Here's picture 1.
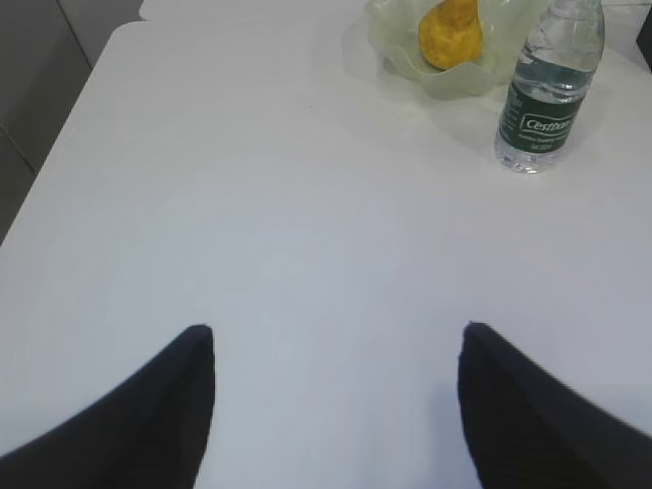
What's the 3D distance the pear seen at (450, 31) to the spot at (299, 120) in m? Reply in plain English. Estimated: 0.183 m.
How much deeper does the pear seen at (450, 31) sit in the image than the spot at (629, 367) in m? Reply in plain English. Around 0.180 m deeper.
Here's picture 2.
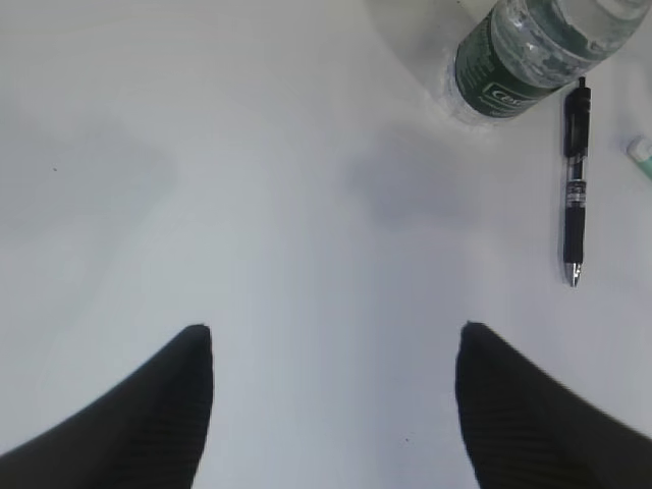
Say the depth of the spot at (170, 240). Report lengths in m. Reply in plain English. Estimated at 0.320 m.
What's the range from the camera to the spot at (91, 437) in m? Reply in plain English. Somewhere near 0.074 m.
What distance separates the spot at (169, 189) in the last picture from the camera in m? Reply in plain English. It's 0.323 m away.
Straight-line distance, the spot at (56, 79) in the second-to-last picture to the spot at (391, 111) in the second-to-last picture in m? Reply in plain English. That's roughly 1.029 m.
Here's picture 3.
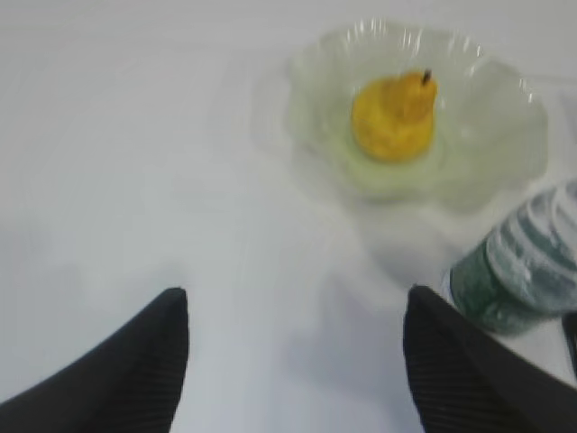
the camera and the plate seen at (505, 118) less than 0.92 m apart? yes
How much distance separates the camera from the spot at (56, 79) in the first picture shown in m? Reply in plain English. 1.227 m from the camera.
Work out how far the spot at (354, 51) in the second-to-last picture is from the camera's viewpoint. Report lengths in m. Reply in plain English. The depth is 0.345 m.
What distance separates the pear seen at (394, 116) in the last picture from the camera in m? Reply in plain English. It's roughly 0.344 m from the lens.
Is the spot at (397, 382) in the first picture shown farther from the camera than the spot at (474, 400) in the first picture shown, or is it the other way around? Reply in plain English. I think the spot at (397, 382) in the first picture shown.
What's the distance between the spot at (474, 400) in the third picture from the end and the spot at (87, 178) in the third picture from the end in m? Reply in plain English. 0.472 m
